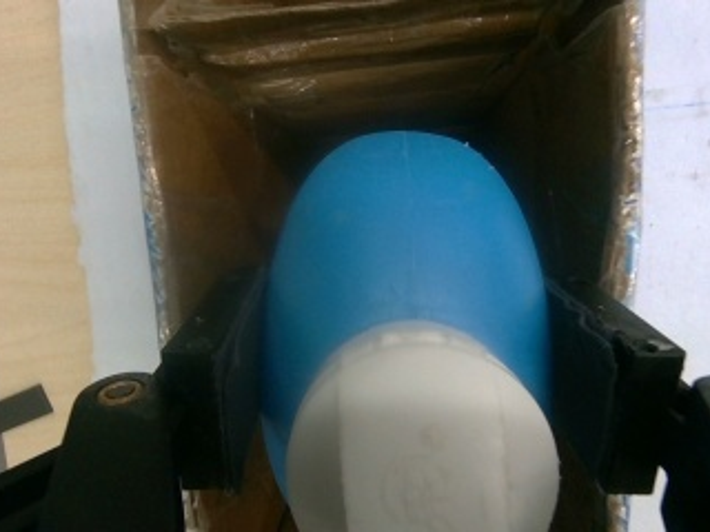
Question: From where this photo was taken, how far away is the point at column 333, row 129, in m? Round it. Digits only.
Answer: 0.21

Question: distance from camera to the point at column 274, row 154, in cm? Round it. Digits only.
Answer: 19

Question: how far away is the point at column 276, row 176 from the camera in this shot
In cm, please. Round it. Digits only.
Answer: 19

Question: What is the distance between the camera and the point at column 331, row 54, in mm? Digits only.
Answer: 139

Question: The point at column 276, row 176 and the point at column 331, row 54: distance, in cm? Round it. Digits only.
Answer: 6

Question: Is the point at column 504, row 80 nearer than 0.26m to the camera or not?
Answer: yes

